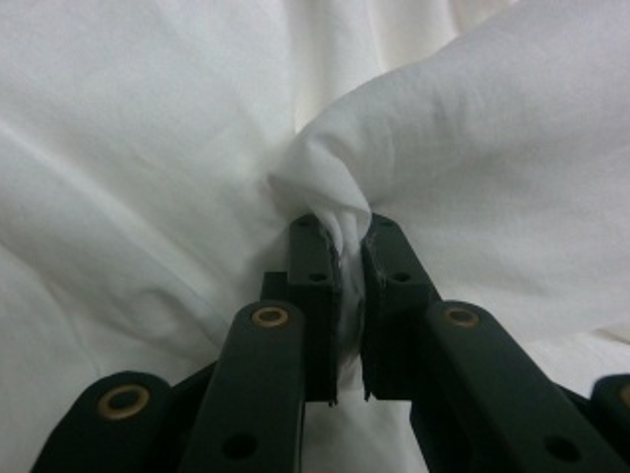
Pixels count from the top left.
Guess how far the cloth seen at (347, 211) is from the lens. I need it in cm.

Depth: 10.9 centimeters.

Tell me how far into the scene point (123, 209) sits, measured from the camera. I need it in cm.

About 12.5 centimeters.

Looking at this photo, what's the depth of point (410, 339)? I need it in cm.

Around 8.1 centimeters.

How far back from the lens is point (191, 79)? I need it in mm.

Point (191, 79) sits about 146 millimeters away.

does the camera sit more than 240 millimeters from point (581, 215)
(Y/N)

N

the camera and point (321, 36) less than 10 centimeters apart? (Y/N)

N

